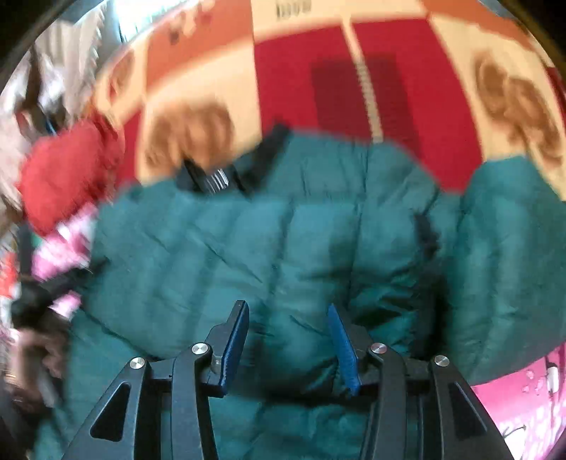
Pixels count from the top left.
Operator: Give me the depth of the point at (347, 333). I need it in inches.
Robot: 3.4 inches
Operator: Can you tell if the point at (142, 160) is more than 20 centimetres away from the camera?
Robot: Yes
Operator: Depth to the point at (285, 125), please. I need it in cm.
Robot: 23.5 centimetres
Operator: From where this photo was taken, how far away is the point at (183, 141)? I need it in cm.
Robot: 29.8 centimetres
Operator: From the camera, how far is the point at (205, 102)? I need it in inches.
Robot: 10.6 inches
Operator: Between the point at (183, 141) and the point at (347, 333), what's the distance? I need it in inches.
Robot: 14.1 inches
